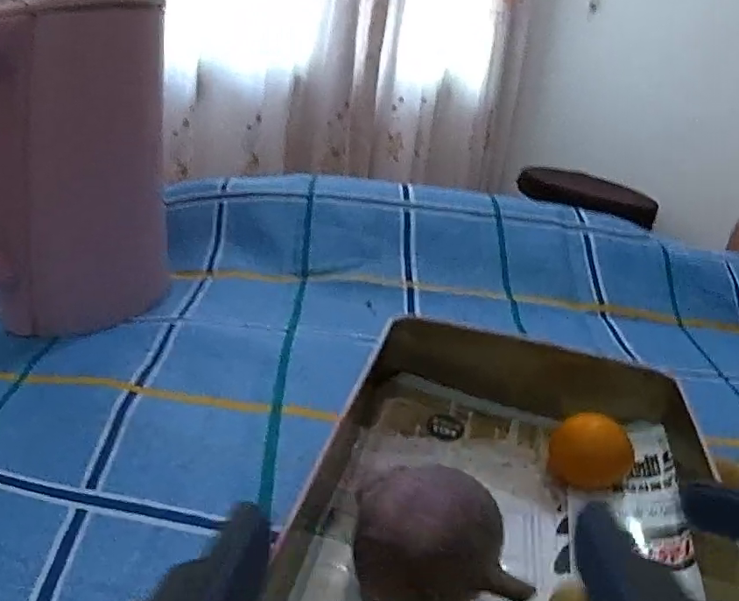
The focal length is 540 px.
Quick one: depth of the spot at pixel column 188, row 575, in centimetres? 8.6 cm.
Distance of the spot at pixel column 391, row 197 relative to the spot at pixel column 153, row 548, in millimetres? 339 mm.
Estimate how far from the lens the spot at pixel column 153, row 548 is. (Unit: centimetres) 17.2 cm.
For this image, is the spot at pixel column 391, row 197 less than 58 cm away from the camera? Yes.
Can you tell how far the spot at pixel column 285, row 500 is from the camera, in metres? 0.203 m.
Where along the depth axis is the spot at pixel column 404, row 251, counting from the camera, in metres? 0.419 m.
